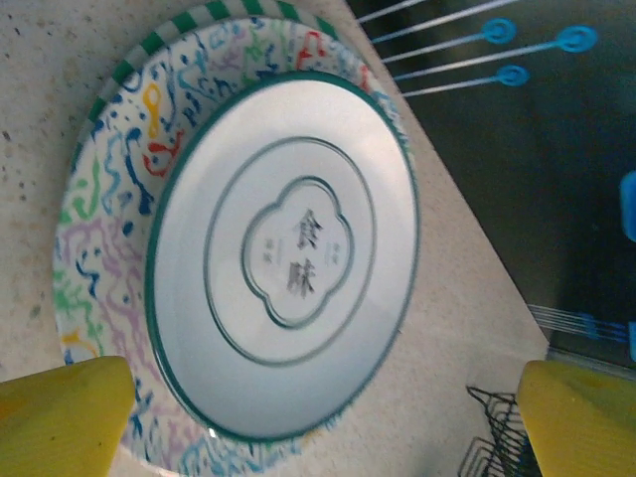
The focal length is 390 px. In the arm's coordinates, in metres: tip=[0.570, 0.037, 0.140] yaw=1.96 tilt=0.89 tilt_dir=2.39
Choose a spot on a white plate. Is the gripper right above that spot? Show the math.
White plate: at (281, 262)
Going straight down, the gripper lands at: (160, 305)
Offset right in the image ~ 0.081 m
Offset up in the image ~ 0.002 m
Image right, in the arm's axes = (cos(yaw), sin(yaw)) = (cos(1.96), sin(1.96)) = (-0.379, 0.925)
Image up, in the arm's axes = (-sin(yaw), cos(yaw)) = (-0.925, -0.379)
Move = offset right * image right + offset up * image up = 0.081 * (-0.379, 0.925) + 0.002 * (-0.925, -0.379) = (-0.033, 0.074) m
Goal = tip + move = (0.570, 0.037) + (-0.033, 0.074) = (0.537, 0.111) m
Distance to move = sqrt((-0.033)**2 + 0.074**2) = 0.081 m
Lined up (within 0.02 m)? 0.081 >= 0.02, so no
